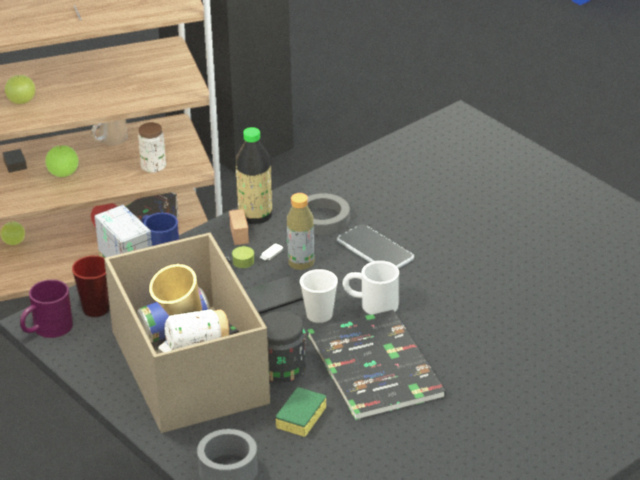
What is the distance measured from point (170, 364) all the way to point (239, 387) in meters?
0.149

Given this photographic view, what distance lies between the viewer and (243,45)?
4.697 metres

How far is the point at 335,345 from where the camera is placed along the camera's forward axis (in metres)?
3.259

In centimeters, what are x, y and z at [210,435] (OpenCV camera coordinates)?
(-18.4, 32.8, 302.0)

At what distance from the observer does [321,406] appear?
3119 millimetres

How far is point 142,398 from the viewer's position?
3.172m

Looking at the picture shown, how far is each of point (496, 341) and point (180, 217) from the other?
1610 millimetres

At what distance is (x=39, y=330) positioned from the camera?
331.1cm

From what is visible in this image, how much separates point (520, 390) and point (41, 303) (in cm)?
87.8

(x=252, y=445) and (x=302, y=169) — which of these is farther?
(x=302, y=169)

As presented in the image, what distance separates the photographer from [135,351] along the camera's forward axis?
123.99 inches

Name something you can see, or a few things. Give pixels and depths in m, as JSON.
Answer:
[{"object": "phone", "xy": [374, 246], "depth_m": 3.512}, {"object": "jar", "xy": [195, 328], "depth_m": 3.052}]

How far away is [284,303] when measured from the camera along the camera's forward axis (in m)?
3.373

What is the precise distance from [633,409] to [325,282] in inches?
24.24

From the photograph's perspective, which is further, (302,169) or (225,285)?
(302,169)

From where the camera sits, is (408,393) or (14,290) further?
(14,290)

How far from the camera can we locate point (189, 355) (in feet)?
9.924

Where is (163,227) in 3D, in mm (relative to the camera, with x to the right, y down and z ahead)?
(-304, -24, 3489)
